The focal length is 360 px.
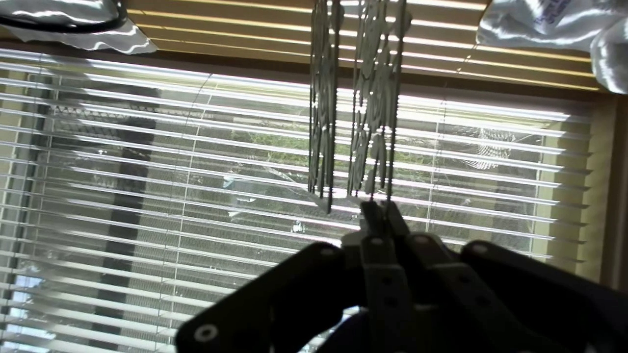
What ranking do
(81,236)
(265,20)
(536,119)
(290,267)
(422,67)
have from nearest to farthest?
(290,267) → (265,20) → (422,67) → (536,119) → (81,236)

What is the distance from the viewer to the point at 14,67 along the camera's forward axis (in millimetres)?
496

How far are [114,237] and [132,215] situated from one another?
0.040m

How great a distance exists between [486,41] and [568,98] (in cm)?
19.7

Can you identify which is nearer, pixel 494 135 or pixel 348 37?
pixel 348 37

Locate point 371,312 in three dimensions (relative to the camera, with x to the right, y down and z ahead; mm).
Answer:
(13, 31, 84)

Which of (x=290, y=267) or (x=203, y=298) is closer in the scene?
(x=290, y=267)

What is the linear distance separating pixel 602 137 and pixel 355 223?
30.5cm

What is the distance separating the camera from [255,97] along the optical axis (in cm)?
47.5

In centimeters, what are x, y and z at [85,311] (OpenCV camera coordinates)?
(-31.6, 18.1, 49.2)

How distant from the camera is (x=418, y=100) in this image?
455 millimetres

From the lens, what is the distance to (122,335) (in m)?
0.488

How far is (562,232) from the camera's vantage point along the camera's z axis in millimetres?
440

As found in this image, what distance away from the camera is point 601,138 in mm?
418

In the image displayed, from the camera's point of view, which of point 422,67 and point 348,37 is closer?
point 348,37

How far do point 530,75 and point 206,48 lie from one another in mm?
362

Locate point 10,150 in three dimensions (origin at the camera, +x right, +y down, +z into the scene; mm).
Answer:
(-428, -40, 504)

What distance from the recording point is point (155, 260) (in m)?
0.486

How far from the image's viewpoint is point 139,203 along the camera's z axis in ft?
1.605

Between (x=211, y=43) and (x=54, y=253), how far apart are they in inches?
14.35

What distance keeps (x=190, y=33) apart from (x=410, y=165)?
0.305 metres

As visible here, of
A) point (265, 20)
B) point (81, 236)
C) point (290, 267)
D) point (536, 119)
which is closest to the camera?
point (290, 267)

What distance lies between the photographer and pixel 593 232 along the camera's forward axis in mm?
421
